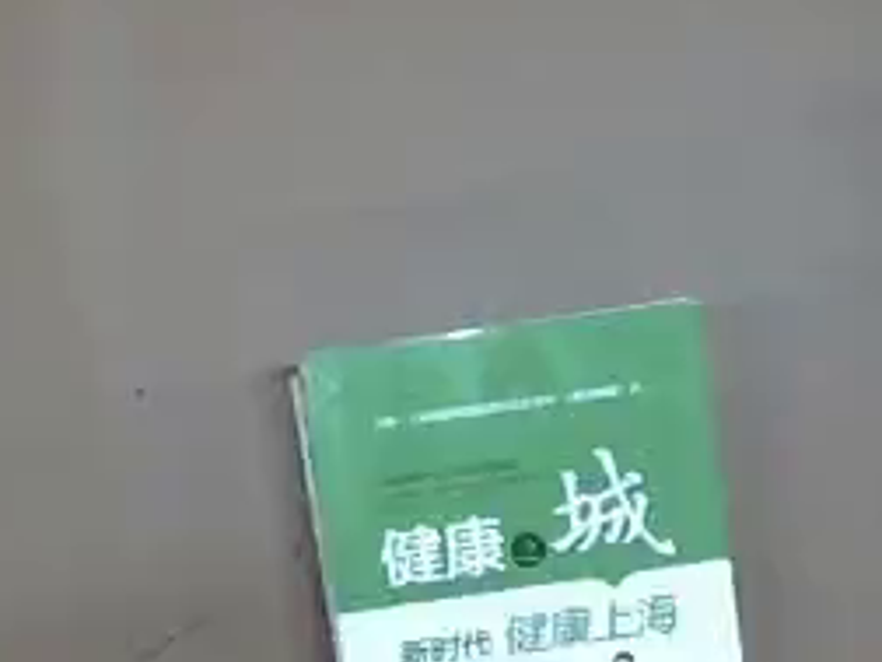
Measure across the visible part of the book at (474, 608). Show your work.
Real size ≈ 17.4 cm
Opposite edges: (332, 627), (731, 574)
Size in the image = √((731 − 332)² + (627 − 574)²) = 403 px
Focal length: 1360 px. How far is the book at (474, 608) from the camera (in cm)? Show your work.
Depth = focal length × real size / size in the image = 1360 × 17.4 / 403 = 58.7 cm
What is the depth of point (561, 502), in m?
0.583
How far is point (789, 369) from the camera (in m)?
0.627
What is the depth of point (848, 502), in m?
0.629
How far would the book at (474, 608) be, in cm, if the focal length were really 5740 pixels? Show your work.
Depth = focal length × real size / size in the image = 5740 × 17.4 / 403 = 247.8 cm
